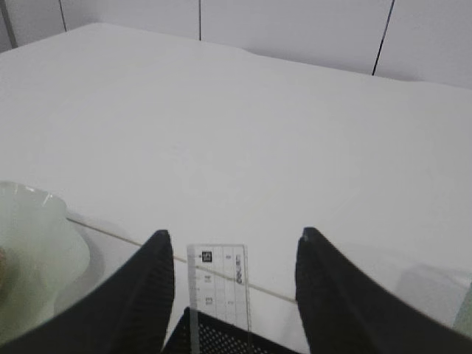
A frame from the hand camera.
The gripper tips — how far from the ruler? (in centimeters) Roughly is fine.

6 centimetres

